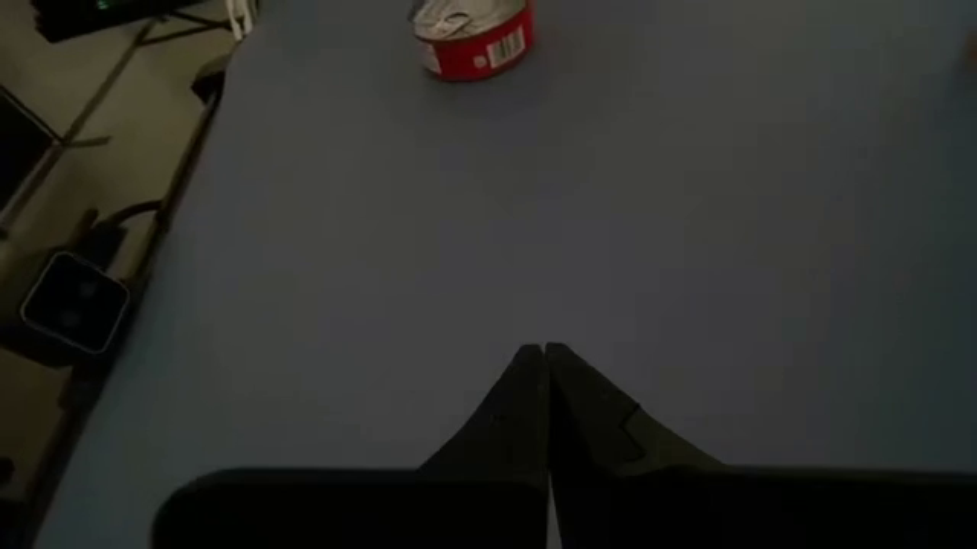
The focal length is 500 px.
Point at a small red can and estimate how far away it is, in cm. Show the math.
Position in the image: (473, 32)
Endpoints: (420, 40), (532, 40)
Size in the image = 532 - 420 = 112 px
Actual size ≈ 7.5 cm
Distance = focal length * actual size / size in the image = 500 * 7.5 / 112 = 33.5 cm
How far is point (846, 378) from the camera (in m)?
0.19
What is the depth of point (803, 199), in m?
0.23
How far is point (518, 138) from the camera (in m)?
0.30
